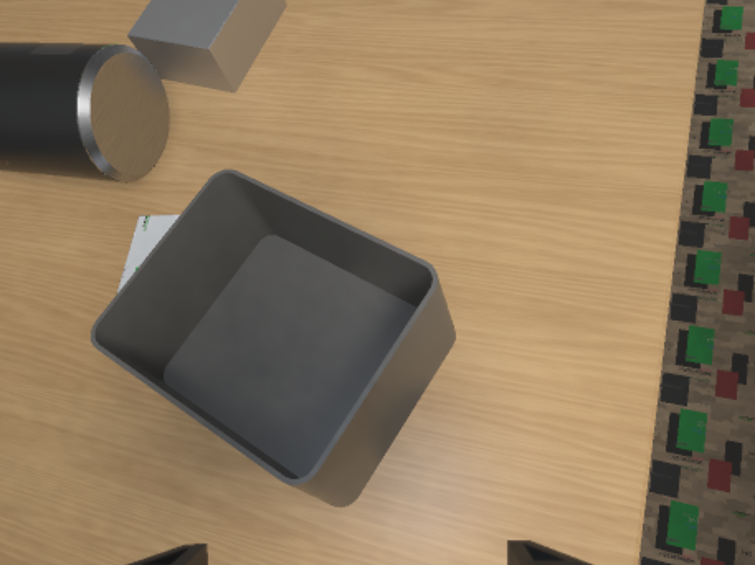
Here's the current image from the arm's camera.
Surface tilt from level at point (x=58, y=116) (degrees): 42
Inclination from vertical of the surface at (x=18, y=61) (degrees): 86
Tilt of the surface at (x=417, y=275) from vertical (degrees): 0
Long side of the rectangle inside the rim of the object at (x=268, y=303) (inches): 4.7
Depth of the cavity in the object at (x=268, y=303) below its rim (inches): 2.2
